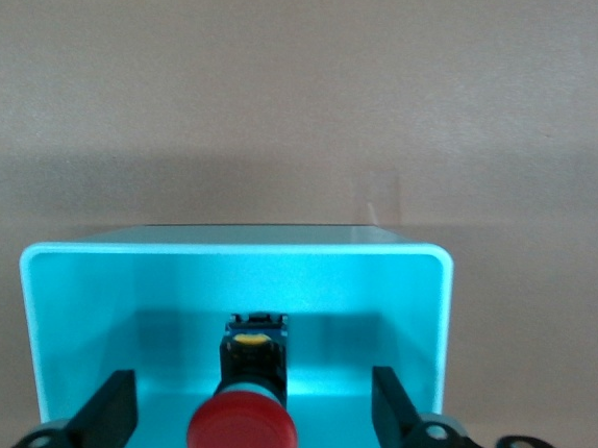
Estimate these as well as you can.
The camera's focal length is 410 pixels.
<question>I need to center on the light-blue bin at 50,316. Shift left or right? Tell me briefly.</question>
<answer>To line up with the light-blue bin at 50,316, the gripper must shift left.</answer>
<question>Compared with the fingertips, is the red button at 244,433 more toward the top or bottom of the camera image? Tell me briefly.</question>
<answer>The red button at 244,433 is nearer the bottom of the camera image than the fingertips.</answer>
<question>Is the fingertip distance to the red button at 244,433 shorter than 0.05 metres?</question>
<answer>Yes.</answer>
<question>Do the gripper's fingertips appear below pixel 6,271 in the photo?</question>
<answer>Yes.</answer>
